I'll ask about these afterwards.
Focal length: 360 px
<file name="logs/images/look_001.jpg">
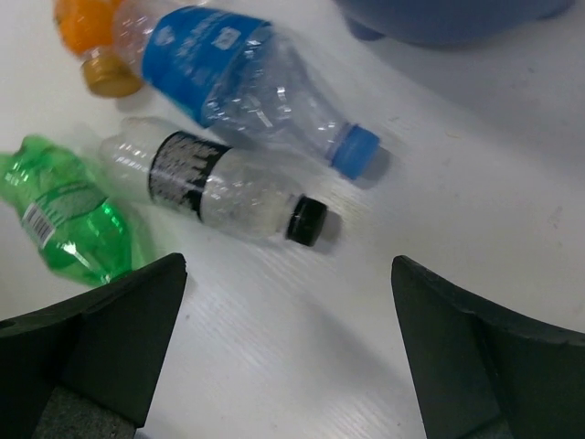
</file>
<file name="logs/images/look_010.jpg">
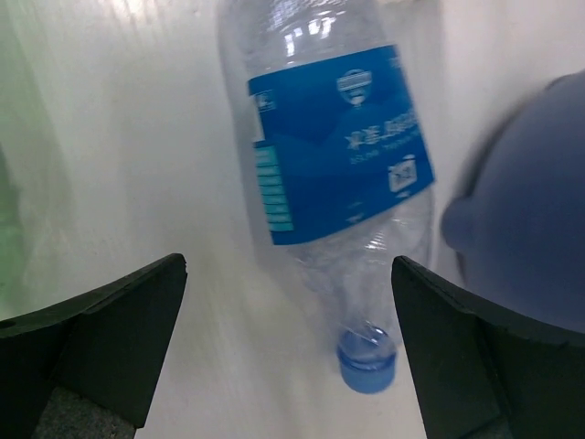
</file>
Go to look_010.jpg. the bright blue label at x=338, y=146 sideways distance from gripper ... right: 2.0cm
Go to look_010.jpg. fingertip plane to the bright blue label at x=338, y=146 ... 2.3cm
